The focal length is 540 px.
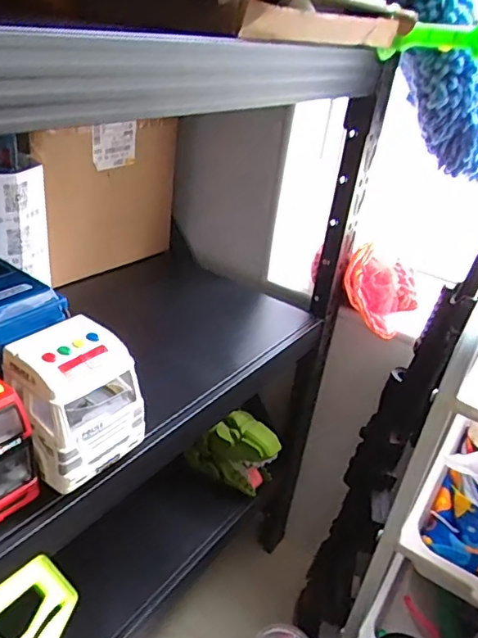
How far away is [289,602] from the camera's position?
983 mm

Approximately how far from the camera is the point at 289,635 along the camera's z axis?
2.616ft

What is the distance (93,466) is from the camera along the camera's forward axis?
45.7 cm

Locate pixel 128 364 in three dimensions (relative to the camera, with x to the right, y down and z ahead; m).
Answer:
(-0.097, 0.040, 0.465)

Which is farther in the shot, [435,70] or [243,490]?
[243,490]

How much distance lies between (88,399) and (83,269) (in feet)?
1.203

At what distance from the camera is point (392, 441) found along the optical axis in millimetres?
699

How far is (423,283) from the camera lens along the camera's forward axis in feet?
2.927

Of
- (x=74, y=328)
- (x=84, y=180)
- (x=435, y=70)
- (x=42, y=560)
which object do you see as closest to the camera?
(x=42, y=560)

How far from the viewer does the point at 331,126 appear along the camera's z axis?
0.841 m

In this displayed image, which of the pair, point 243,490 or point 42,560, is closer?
point 42,560

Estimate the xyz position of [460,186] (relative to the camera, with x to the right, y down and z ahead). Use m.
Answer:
(0.300, -0.180, 0.749)

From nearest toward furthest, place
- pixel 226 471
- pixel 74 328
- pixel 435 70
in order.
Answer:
pixel 74 328, pixel 435 70, pixel 226 471

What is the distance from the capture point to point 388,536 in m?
0.540

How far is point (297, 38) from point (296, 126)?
437 mm

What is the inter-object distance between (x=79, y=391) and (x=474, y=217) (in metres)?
0.589

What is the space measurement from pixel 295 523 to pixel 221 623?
223 mm

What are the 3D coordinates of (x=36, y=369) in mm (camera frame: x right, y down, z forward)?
(-160, 40, 415)

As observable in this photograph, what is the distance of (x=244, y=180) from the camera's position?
2.670ft

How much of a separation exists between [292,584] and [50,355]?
0.787m

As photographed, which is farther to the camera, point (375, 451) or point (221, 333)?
point (221, 333)

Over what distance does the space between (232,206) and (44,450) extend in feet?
1.696

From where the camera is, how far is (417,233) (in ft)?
2.872
